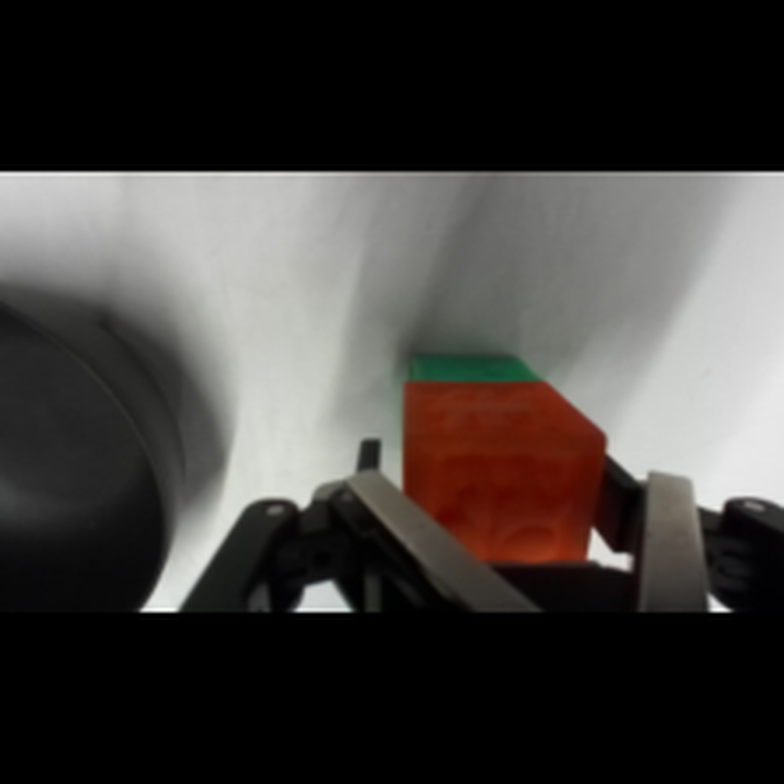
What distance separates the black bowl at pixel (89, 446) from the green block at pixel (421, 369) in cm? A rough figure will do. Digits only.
18

